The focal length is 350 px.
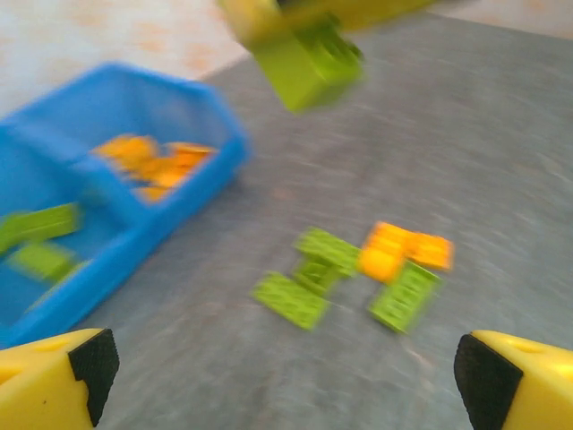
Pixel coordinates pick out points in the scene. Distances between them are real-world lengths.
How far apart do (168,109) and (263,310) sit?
295 millimetres

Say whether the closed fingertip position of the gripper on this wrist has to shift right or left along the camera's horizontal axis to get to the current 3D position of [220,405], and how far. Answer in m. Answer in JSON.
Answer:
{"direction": "left", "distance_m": 0.050}

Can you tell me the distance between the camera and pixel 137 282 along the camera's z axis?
367mm

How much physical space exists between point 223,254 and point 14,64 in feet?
1.318

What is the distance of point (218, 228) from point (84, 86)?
0.272 meters

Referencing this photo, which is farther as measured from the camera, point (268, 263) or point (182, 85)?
point (182, 85)

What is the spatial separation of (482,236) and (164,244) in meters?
0.336

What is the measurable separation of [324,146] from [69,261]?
0.334 metres

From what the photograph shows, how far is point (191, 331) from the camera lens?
322 millimetres

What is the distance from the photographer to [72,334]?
3.35 inches

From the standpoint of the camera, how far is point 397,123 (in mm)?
488

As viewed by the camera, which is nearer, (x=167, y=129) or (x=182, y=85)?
(x=182, y=85)

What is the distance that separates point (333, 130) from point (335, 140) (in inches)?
0.88

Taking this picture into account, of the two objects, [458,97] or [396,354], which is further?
[458,97]

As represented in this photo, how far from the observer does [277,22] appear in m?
0.107

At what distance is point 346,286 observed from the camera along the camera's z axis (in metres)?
0.332

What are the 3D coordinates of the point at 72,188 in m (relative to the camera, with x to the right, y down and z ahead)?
(-0.248, -0.032, 0.414)

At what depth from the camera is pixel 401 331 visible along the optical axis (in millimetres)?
291

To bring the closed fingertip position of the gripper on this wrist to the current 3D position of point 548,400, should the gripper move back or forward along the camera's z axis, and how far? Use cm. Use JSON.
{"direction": "back", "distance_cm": 3.0}

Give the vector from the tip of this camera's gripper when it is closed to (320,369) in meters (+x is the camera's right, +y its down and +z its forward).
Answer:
(0.030, 0.090, 0.191)

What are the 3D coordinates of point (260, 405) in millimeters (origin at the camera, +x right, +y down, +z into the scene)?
(-17, 148, 273)

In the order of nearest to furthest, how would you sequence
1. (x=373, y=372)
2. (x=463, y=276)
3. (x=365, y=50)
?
(x=373, y=372) → (x=463, y=276) → (x=365, y=50)

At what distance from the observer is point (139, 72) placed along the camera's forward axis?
1.471 feet

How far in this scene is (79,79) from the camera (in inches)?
17.93

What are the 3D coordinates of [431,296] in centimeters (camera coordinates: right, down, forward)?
(13.4, 7.3, 31.4)

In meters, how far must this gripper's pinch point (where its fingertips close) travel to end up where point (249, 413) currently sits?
0.214

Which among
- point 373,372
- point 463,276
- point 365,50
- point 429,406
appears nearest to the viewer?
point 429,406
